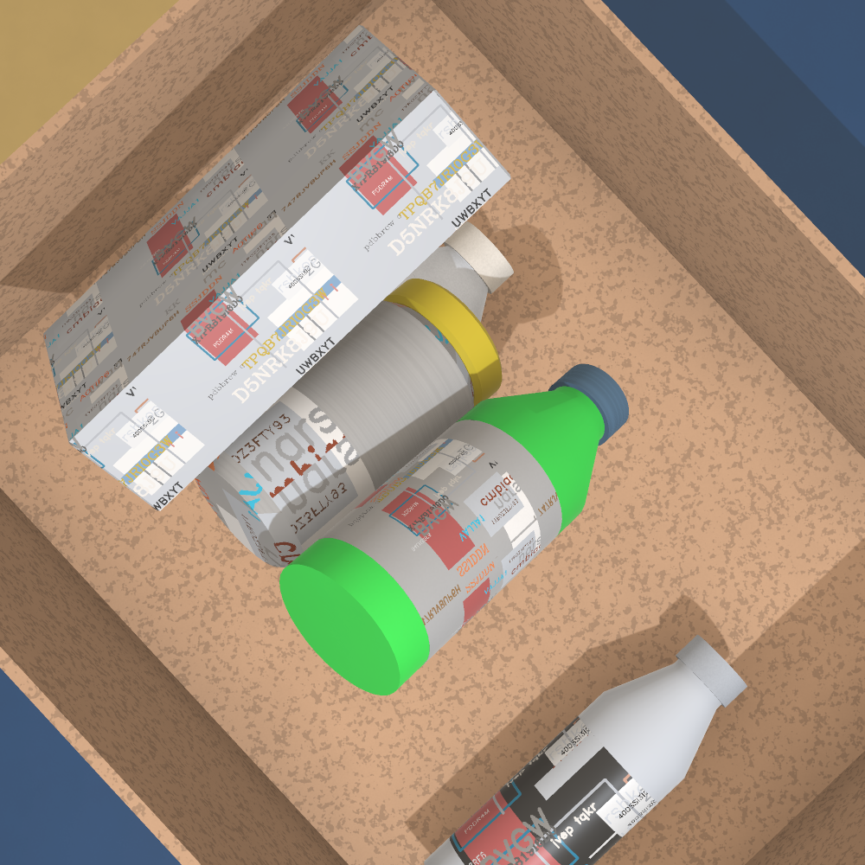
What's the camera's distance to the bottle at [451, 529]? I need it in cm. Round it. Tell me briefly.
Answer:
Somewhere near 51 cm.
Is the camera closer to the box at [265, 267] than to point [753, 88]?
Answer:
Yes
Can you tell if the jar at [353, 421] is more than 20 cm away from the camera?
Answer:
Yes
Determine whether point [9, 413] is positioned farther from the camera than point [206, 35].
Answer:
Yes
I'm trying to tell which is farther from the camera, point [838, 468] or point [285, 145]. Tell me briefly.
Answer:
My answer is point [838, 468].
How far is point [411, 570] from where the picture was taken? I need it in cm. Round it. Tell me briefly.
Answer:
I'd estimate 49 cm.
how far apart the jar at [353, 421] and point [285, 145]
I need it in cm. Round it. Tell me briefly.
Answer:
It's about 10 cm.
